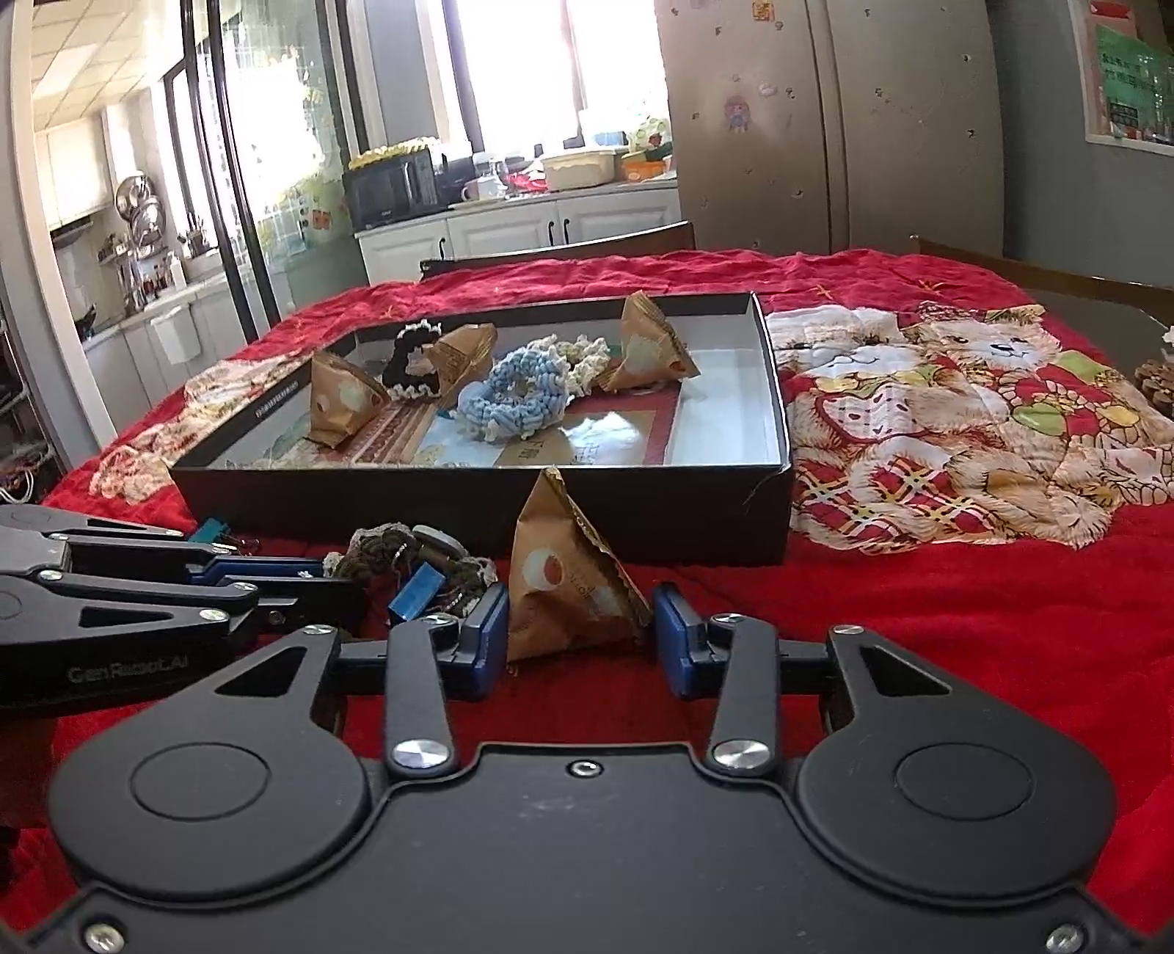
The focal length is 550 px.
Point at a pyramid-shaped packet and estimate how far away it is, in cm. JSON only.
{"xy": [572, 597], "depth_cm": 13.4}
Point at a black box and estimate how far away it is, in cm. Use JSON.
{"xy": [715, 501], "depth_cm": 17.6}
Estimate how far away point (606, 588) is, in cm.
13.7
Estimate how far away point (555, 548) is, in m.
0.138
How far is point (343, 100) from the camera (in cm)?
191.3
